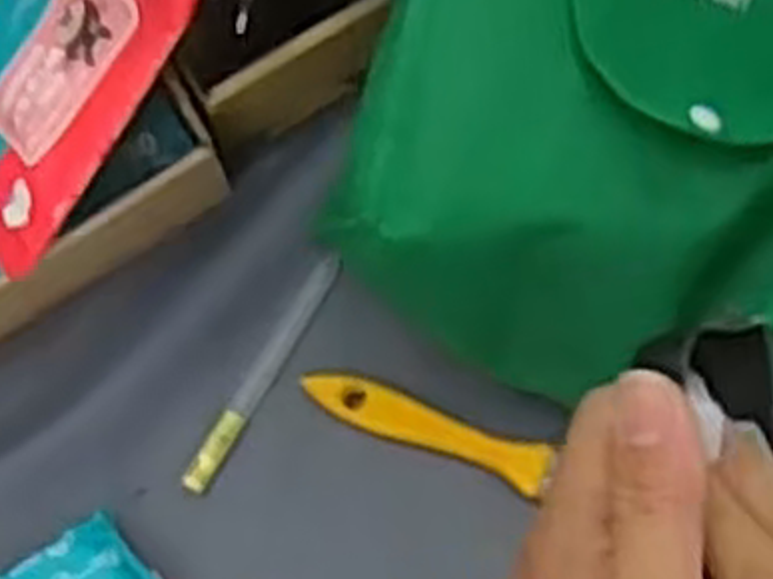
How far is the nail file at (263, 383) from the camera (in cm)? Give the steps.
Opposite edges: (334, 256), (189, 492)
Real size ≈ 11.6 cm
Size in pixels = √((334 - 189)² + (492 - 256)²) = 277 px
Focal length ≈ 1490 px
Distance = focal length × real size / size in pixels = 1490 × 11.6 / 277 = 62.4 cm
